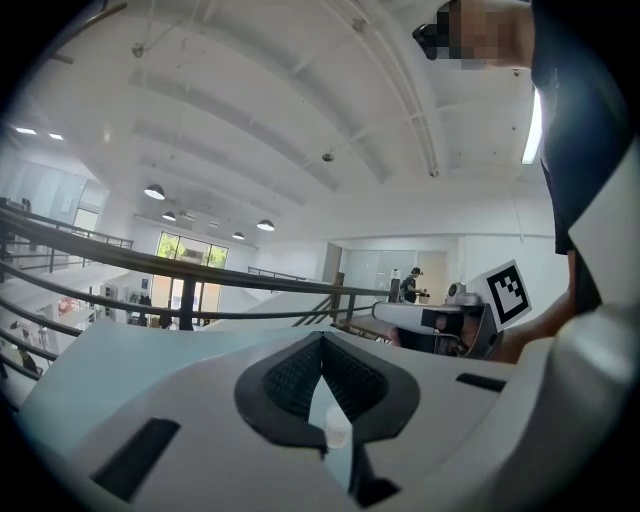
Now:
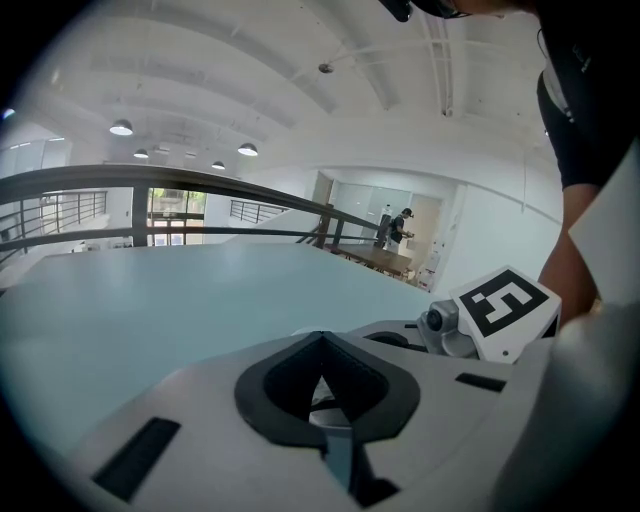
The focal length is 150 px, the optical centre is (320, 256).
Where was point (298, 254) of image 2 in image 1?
hidden
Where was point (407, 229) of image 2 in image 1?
[419, 287]
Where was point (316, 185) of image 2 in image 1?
[327, 256]
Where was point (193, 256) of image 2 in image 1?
[235, 343]
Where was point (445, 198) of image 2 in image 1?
[449, 250]
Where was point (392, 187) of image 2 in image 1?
[397, 249]
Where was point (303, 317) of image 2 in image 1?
[325, 395]
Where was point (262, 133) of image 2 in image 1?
[278, 210]
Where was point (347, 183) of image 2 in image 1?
[355, 250]
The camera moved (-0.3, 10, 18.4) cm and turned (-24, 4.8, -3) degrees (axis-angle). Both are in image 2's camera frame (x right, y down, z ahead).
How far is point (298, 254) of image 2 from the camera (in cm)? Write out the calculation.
Match in image 1: hidden, so can't triangulate
Depth by eye ~ 68.8 cm
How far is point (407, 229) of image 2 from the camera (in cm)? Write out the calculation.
Match in image 1: (419, 287)
Lens distortion: too large to triangulate
Depth by eye ~ 377.1 cm
